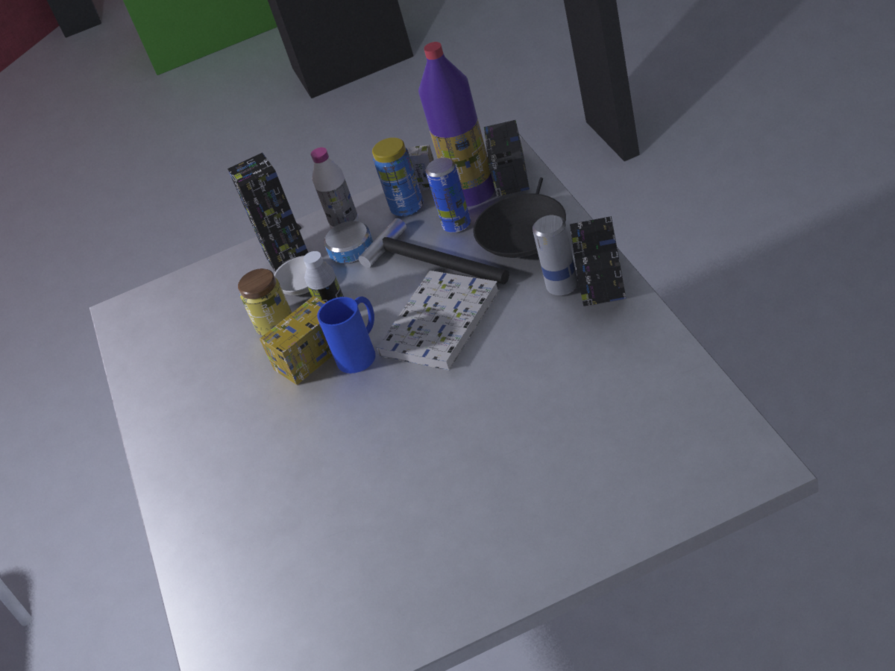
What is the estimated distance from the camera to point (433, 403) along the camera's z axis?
1.911 m

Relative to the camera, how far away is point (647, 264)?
3.229 m

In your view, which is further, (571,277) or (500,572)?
(571,277)

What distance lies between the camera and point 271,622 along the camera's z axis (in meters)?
1.681

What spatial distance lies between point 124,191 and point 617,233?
5.629 ft

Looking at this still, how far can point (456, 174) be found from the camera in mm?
2133

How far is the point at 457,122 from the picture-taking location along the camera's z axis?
6.988 feet

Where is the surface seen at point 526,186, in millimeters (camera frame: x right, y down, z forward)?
(143, -272, 2241)

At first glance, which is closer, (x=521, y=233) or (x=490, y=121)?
(x=521, y=233)

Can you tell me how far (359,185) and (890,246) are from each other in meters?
1.572

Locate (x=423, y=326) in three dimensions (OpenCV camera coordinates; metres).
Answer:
(-0.040, -0.014, 2.013)

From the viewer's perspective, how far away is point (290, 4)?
13.126ft

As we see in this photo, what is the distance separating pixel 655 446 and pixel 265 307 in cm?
71.0

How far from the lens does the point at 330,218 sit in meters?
2.264

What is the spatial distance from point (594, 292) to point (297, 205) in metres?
1.980

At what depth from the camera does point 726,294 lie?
3082mm

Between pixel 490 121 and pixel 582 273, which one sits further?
pixel 490 121
